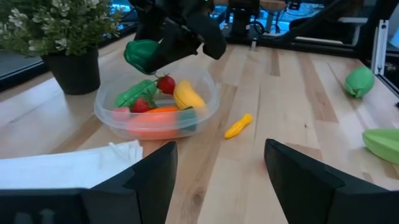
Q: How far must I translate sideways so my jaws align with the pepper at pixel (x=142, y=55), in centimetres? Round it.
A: My estimate is 10 centimetres to the left.
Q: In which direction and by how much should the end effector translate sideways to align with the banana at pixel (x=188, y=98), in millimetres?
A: 30 millimetres to the left, roughly.
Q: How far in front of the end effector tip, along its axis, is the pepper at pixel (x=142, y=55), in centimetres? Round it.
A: 21 centimetres from the fingertips.
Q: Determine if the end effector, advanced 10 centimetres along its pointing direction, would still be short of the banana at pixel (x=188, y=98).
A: yes
